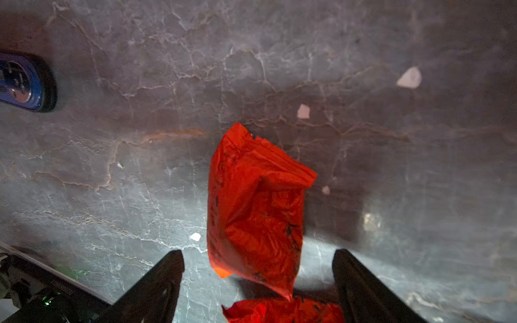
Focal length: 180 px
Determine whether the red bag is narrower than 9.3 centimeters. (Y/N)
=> Y
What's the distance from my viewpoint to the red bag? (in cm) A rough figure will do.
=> 9 centimeters
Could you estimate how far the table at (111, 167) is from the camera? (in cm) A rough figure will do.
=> 14 centimeters
